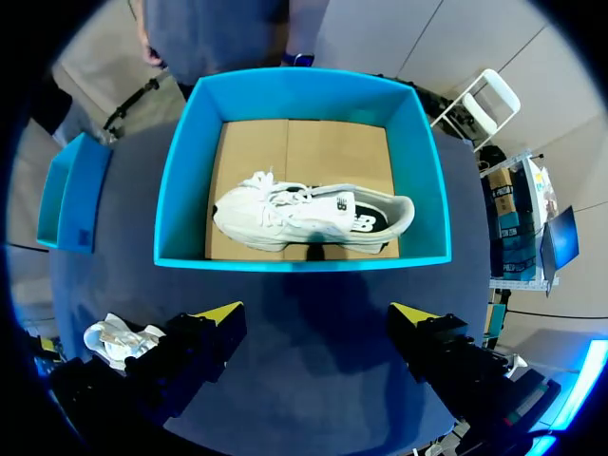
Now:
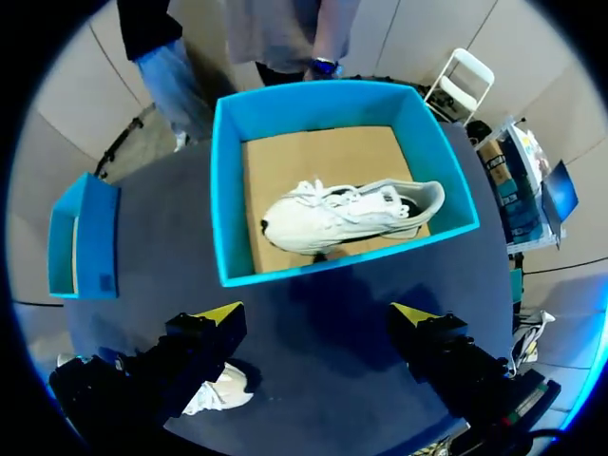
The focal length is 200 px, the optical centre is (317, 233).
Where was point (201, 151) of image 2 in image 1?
hidden
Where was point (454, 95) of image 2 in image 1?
[475, 115]
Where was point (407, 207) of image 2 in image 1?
[373, 219]
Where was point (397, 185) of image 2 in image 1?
[363, 193]
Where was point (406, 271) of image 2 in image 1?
[360, 288]
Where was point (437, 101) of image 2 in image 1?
[457, 117]
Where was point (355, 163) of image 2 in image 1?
[332, 161]
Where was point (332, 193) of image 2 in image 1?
[286, 189]
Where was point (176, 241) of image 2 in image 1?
[146, 210]
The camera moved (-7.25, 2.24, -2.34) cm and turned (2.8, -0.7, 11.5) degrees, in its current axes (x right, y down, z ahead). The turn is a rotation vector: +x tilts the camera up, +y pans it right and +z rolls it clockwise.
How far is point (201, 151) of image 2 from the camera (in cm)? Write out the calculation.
Same point in image 1: hidden, so can't triangulate
Depth ≈ 38.2 cm
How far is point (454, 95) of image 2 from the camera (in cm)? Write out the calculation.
Same point in image 1: (475, 115)
Lens distortion: too large to triangulate
Depth ≈ 104.3 cm
